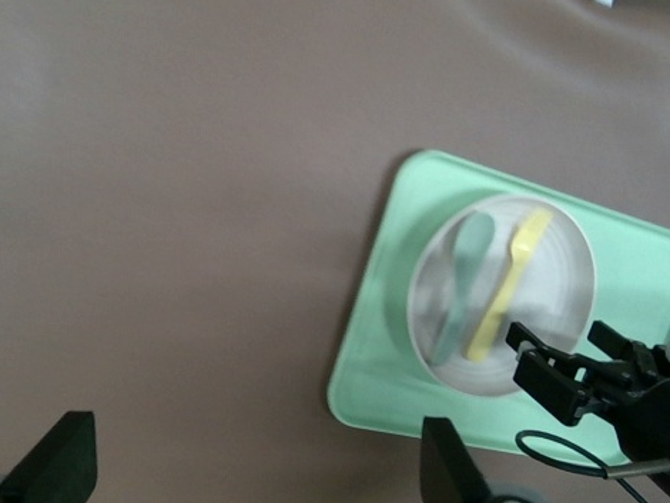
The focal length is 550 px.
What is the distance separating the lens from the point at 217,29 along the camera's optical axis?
42.7 cm

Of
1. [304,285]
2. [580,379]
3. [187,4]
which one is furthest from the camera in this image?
[304,285]

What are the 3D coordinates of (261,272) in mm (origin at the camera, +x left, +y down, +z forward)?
(64, 18, 479)

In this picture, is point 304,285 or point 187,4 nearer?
point 187,4

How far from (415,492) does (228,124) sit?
0.41 metres

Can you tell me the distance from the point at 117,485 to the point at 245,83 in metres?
0.37

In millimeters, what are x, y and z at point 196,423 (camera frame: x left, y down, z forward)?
(125, 154, 489)

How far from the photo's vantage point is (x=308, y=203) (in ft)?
1.57

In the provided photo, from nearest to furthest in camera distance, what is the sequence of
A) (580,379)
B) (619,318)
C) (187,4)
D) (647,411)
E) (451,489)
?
(451,489), (647,411), (187,4), (580,379), (619,318)

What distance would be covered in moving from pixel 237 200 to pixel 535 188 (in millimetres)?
280

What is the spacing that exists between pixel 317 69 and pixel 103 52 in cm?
17.0

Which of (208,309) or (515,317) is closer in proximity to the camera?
(208,309)

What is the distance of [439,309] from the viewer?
522 millimetres

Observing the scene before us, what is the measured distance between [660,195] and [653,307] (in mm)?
120

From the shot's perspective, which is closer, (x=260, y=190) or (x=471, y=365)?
(x=260, y=190)

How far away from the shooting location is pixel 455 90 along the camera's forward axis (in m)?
0.50

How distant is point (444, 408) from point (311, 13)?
0.39m

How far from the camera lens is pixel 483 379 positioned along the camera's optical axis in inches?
21.42

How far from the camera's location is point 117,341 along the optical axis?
0.45 meters

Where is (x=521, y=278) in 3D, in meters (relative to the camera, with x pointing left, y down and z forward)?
(-0.177, 0.026, 0.542)

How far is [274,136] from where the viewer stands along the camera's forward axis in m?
0.46

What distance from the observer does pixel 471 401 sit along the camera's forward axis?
0.57 metres

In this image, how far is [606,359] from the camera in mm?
566
